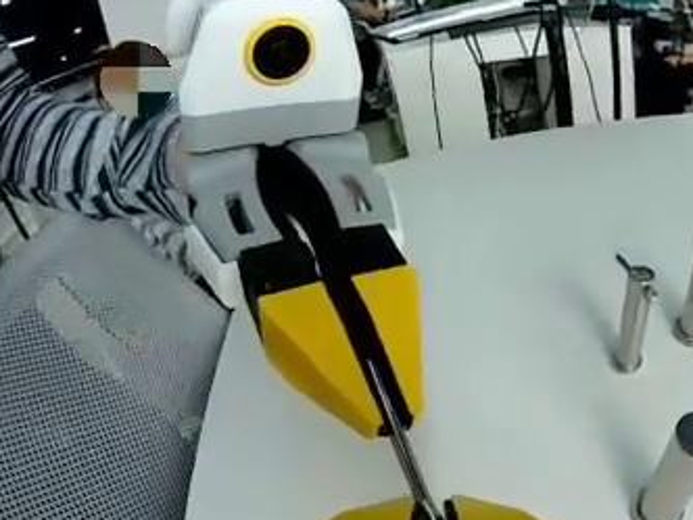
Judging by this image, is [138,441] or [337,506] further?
[138,441]

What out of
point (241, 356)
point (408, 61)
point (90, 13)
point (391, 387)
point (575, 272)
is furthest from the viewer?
point (90, 13)

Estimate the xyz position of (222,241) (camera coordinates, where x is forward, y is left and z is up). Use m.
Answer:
(0.142, 0.041, 0.007)

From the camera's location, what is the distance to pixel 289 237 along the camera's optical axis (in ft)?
0.48

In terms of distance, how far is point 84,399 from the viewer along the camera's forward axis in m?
0.23

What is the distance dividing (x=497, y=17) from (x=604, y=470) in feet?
1.85

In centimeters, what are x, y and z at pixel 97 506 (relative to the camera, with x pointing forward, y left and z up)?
(19.5, 14.9, -13.3)

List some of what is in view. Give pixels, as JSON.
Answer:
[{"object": "held cotter pin", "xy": [412, 470]}]

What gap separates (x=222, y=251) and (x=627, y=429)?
19.6 cm

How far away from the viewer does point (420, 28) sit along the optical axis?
1.704ft

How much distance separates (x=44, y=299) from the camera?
243 millimetres

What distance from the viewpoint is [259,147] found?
181 mm

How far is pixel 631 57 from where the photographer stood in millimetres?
1611

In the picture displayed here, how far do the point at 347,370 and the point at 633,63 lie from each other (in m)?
2.48

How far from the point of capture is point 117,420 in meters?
0.24

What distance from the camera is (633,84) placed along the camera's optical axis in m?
1.69

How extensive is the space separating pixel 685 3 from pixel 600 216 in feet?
13.50

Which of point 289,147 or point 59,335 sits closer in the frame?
point 289,147
